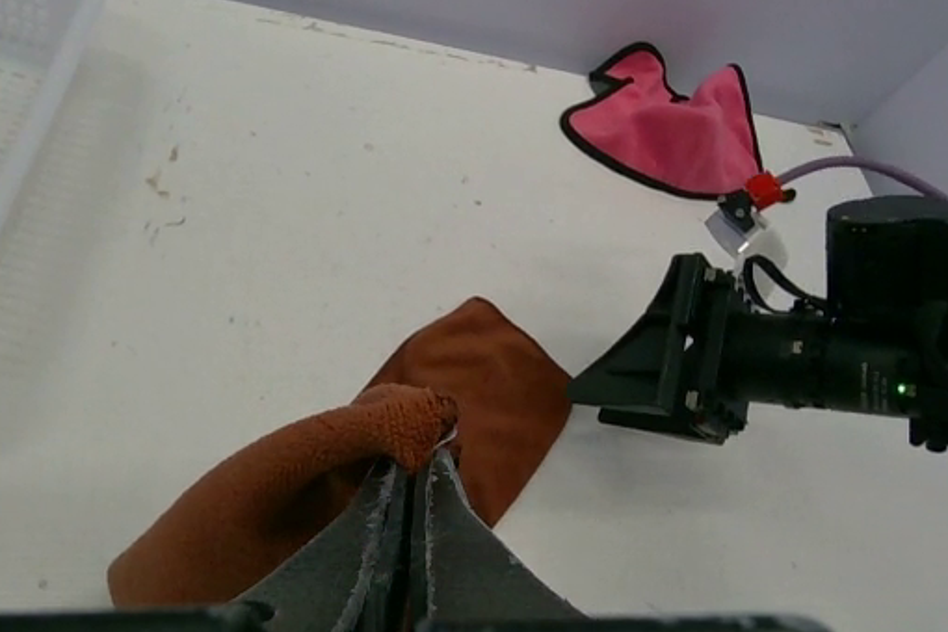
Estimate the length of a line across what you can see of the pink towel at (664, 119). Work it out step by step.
Real span ≈ 19.2 cm
Opposite edges: (587, 100), (756, 143)
Span in pixels = sqrt((756 - 587)^2 + (143 - 100)^2) = 174 px
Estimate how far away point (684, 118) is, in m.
0.696
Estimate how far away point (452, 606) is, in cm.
7.5
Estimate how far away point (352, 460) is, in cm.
14.0
